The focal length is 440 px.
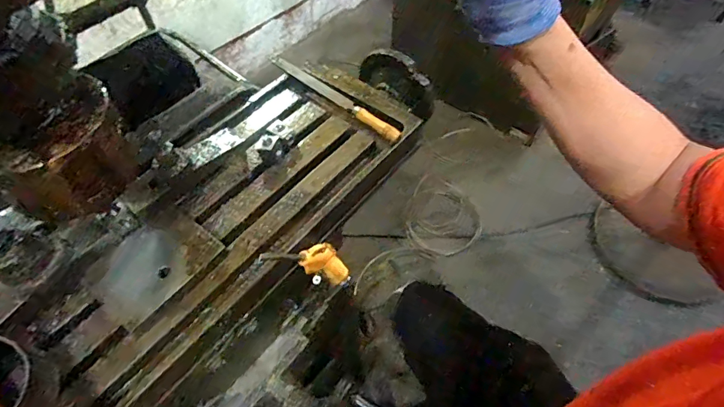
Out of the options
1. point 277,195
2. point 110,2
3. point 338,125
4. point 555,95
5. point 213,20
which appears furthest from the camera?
point 213,20

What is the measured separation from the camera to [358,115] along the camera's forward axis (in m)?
0.644

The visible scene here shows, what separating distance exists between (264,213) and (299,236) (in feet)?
0.175

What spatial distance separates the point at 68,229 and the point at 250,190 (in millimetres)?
203

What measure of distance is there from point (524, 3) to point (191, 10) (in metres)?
1.716

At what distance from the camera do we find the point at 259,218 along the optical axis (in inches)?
21.55

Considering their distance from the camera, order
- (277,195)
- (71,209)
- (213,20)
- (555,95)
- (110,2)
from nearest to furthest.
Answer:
(555,95)
(110,2)
(71,209)
(277,195)
(213,20)

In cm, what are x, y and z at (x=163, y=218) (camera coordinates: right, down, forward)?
(-24.0, 1.9, 52.9)

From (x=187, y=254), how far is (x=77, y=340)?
14.1 cm

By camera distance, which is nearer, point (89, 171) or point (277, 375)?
point (89, 171)

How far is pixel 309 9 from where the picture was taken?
218.2 centimetres

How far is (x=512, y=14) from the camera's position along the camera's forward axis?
11.25 inches

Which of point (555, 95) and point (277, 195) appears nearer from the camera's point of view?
point (555, 95)

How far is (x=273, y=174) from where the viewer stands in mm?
591

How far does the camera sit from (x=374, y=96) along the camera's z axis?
26.75 inches

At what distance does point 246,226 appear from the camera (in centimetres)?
54.3

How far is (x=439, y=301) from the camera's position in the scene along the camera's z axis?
717 mm

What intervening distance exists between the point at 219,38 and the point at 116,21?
0.458m

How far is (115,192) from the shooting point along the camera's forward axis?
0.502 m

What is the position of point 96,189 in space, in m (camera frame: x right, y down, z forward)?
(-0.298, -0.015, 0.492)

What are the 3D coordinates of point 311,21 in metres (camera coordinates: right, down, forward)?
(-0.260, -0.932, 2.244)

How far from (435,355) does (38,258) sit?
0.533m

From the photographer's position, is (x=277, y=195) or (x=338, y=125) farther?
(x=338, y=125)
